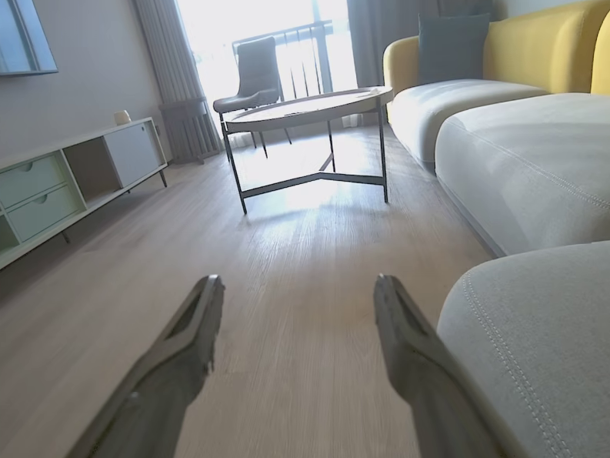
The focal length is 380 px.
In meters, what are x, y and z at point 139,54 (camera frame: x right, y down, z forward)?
(-1.602, -1.691, 3.597)

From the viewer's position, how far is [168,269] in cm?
153.1

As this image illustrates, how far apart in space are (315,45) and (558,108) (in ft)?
10.302

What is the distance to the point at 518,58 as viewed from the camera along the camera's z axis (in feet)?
6.780

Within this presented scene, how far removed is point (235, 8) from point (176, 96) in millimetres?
1054

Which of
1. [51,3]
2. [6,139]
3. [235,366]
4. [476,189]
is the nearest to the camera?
[235,366]

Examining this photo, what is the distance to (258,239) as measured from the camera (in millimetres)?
1618

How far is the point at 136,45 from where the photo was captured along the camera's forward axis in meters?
3.570

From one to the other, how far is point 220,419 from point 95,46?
10.642 ft

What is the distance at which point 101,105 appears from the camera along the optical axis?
294.7 cm

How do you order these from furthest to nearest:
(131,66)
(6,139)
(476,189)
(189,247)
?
(131,66) → (6,139) → (189,247) → (476,189)

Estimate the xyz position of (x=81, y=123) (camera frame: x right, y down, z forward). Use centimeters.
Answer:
(-162.5, -76.5, 269.0)

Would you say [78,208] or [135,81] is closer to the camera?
[78,208]

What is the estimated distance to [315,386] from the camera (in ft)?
2.693

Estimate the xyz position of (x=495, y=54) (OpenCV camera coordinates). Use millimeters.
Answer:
(1208, -1111, 2417)

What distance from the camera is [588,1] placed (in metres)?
1.565

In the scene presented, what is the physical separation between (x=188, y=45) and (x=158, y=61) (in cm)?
33.8

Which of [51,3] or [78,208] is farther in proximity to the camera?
[51,3]

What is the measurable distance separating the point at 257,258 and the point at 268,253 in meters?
0.049

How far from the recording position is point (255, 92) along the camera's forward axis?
360.5cm

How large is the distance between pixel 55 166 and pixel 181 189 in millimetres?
960

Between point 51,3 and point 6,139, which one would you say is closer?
point 6,139

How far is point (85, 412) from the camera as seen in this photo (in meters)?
0.880
